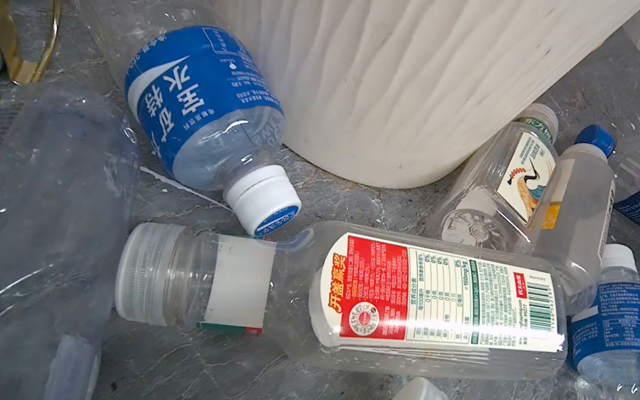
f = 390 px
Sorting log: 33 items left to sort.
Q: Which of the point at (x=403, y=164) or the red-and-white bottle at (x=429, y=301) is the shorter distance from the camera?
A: red-and-white bottle at (x=429, y=301)
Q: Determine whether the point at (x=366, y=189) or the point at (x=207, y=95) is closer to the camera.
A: point at (x=207, y=95)
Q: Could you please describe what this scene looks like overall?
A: Several clear plastic bottles, most of them with labels, are lying on a grey, marbled surface. A pale, ribbed object with a rounded base stands among them at the top of the picture.
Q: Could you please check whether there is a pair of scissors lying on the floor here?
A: No, I don't see any scissors in the photo.
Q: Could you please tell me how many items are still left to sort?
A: There are 33 items left to sort.
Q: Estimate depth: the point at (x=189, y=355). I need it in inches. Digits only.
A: 7.5
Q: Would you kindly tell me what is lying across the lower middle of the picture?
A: A clear plastic bottle
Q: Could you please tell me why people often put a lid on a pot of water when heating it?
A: A lid keeps the heat in, so the water boils sooner.
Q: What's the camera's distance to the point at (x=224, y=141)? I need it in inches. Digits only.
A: 7.4
